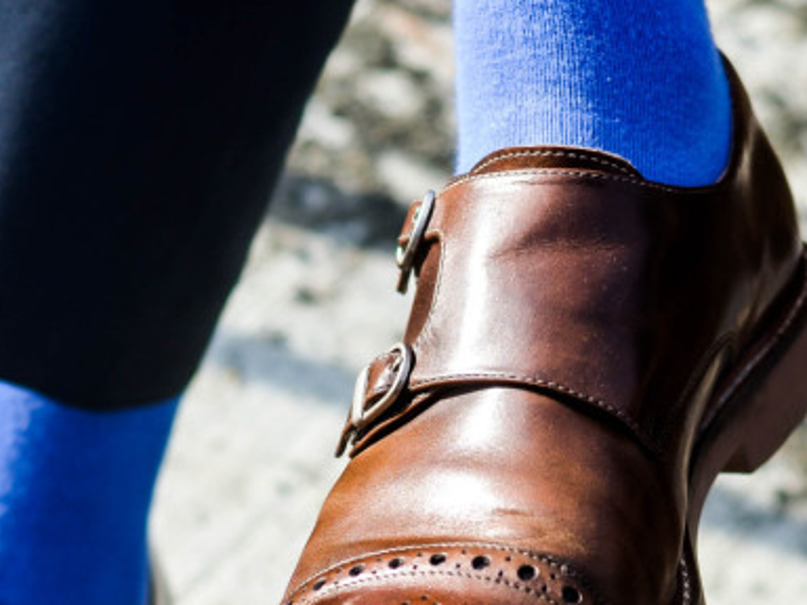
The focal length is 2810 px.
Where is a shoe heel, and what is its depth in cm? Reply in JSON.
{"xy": [784, 389], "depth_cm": 88.9}
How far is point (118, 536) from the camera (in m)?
0.987
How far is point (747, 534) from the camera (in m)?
1.178
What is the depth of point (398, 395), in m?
0.825
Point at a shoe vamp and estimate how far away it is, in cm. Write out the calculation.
Location: (518, 498)
Edges: (345, 469), (681, 519)
Size in pixels = sqrt((681 - 345)^2 + (519 - 469)^2) = 340 px
Real size: about 9.7 cm
Distance from the camera = focal length * real size / size in pixels = 2810 * 9.7 / 340 = 80.2 cm
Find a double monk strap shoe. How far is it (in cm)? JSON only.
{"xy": [530, 501], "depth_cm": 79.6}
